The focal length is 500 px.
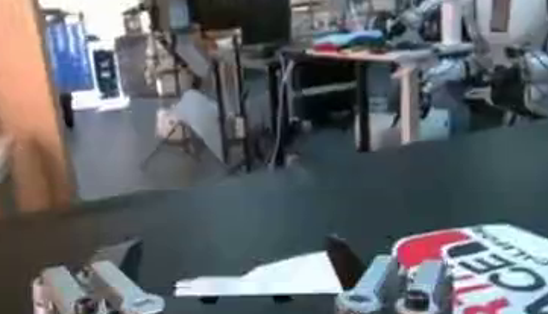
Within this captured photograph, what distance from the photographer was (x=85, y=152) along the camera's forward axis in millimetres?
4138

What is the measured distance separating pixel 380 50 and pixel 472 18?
666 millimetres

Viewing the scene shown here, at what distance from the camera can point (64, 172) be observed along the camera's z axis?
1069mm

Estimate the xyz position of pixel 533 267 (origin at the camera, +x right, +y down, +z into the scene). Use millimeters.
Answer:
(184, 79, 389)

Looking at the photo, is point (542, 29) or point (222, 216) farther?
point (542, 29)

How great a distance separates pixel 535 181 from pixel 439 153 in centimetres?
13.9

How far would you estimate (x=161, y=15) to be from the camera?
10.278 ft

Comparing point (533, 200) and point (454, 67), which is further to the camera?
point (454, 67)

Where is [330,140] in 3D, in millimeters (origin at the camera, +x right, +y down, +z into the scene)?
(414, -132, 3901)

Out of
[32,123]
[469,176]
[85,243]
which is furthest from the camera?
[32,123]

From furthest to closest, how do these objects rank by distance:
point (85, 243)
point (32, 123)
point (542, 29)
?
point (542, 29) → point (32, 123) → point (85, 243)

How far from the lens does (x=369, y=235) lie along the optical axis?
1.702ft

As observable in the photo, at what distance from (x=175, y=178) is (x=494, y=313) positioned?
10.006 ft

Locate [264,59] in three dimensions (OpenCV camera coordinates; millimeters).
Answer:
(-51, -486, 2494)

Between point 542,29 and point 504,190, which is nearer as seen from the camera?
point 504,190

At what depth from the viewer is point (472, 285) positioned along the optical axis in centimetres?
36.8

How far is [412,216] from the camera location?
55.7 cm

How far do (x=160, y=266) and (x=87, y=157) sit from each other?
12.578 feet

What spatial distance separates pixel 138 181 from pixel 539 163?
2.933m

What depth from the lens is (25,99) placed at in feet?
3.518

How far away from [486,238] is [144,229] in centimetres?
34.7

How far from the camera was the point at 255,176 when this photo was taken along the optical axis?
0.704 meters

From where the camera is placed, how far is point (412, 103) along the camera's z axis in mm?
2024
